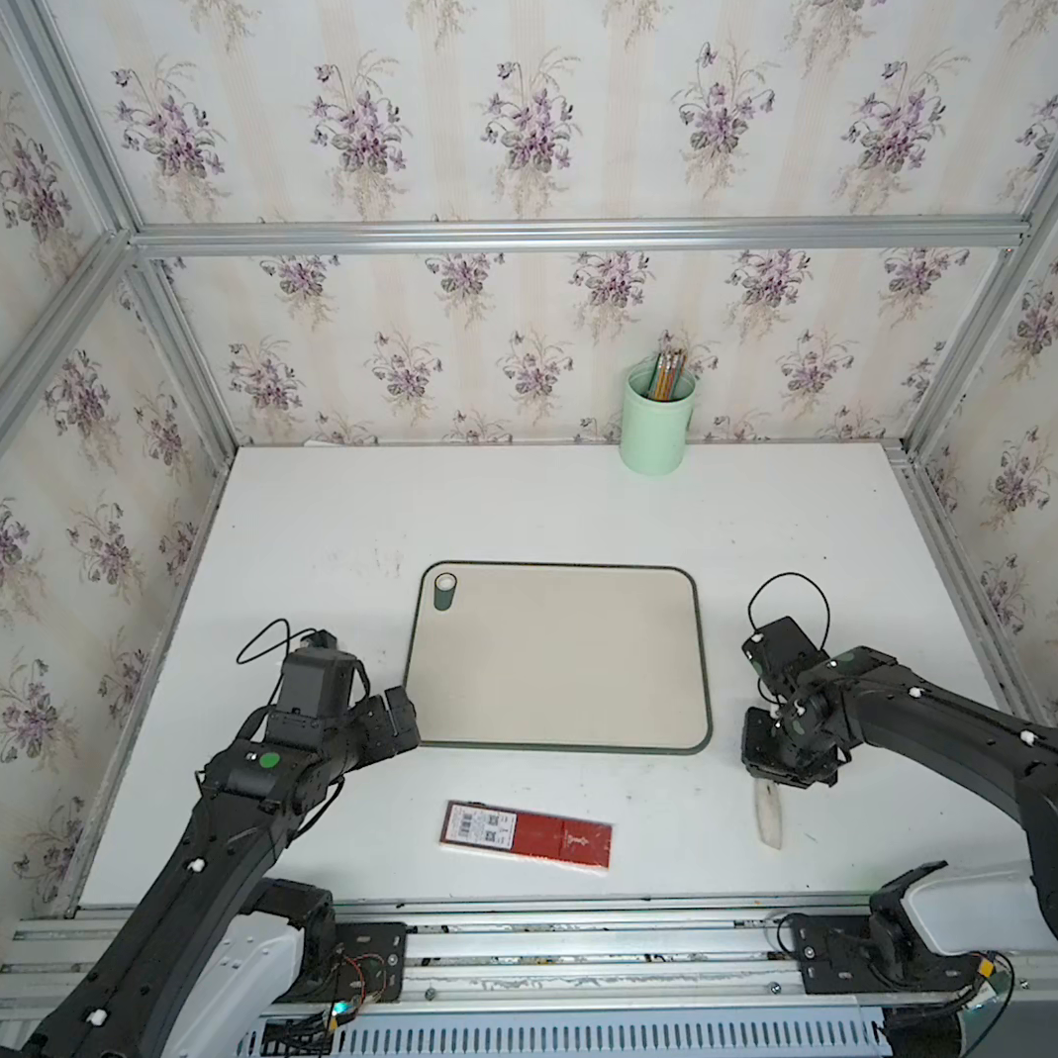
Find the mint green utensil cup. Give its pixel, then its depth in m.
(654, 432), 1.140 m
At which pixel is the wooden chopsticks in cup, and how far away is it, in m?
(668, 365), 1.106 m
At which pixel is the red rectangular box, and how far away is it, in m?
(560, 838), 0.812 m
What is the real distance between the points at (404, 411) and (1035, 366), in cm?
94.8
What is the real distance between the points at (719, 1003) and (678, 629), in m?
0.428
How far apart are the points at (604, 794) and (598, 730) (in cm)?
7.6
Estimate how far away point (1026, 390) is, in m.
1.022
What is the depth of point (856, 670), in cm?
64.7
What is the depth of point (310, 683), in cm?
63.4
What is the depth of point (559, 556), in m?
1.083
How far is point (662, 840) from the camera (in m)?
0.824
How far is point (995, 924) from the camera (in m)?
0.550
